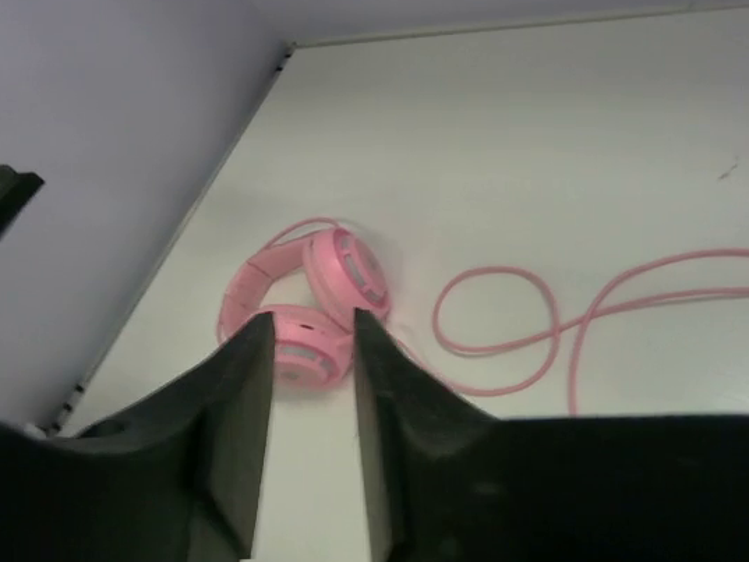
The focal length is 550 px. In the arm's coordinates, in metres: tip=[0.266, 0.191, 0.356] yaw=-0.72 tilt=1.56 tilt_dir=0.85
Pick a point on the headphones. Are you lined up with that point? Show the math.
Headphones: pixel (313, 338)
Going straight down, the gripper lands at: (583, 546)
Offset right in the picture ~ -0.160 m
Offset up in the picture ~ 0.168 m
Picture right, in the arm's axes = (cos(yaw), sin(yaw)) = (cos(-0.72), sin(-0.72)) = (0.752, -0.659)
Picture up, in the arm's axes = (-sin(yaw), cos(yaw)) = (0.659, 0.752)
Move = offset right * picture right + offset up * picture up = -0.160 * (0.752, -0.659) + 0.168 * (0.659, 0.752) = (-0.010, 0.232) m
Target = tip + move = (0.266, 0.191) + (-0.010, 0.232) = (0.256, 0.423) m
Distance to move = sqrt((-0.010)**2 + 0.232**2) = 0.232 m
Lined up (within 0.02 m)? 0.232 >= 0.02, so no
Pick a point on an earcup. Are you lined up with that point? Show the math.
Earcup: pixel (345, 274)
Going straight down, the gripper lands at: (583, 546)
Offset right in the picture ~ -0.121 m
Offset up in the picture ~ 0.215 m
Picture right, in the arm's axes = (cos(yaw), sin(yaw)) = (cos(-0.72), sin(-0.72)) = (0.752, -0.659)
Picture up, in the arm's axes = (-sin(yaw), cos(yaw)) = (0.659, 0.752)
Move = offset right * picture right + offset up * picture up = -0.121 * (0.752, -0.659) + 0.215 * (0.659, 0.752) = (0.051, 0.241) m
Target = tip + move = (0.266, 0.191) + (0.051, 0.241) = (0.317, 0.432) m
Distance to move = sqrt(0.051**2 + 0.241**2) = 0.246 m
Lined up (within 0.02 m)? 0.246 >= 0.02, so no
